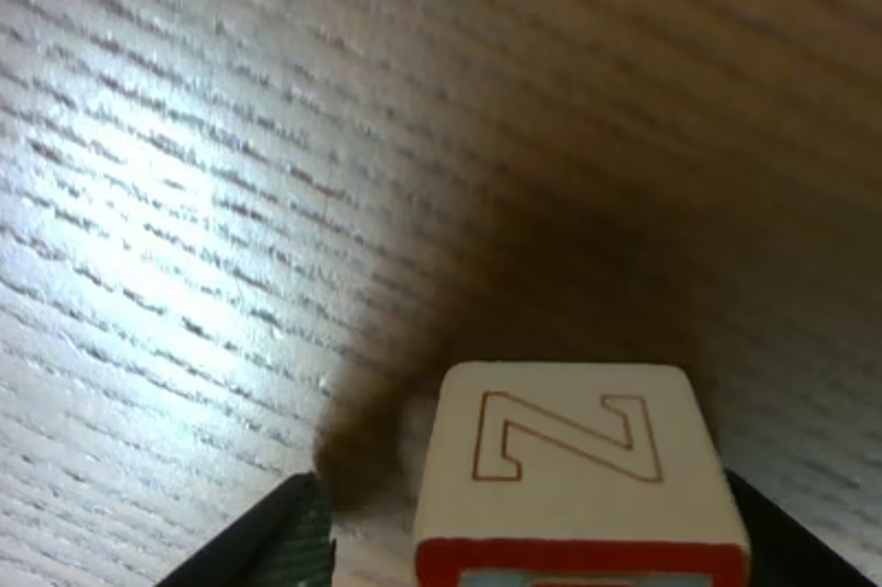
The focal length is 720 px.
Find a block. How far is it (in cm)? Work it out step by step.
Pixel: (583, 550)
Edges: (419, 513), (735, 513)
Apparent size = 735 - 419 = 316 px
Real size ≈ 2.9 cm
Depth = focal length * real size / apparent size = 720 * 2.9 / 316 = 6.6 cm
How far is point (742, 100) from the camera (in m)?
0.078
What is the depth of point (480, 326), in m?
0.089
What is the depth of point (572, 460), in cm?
7.2
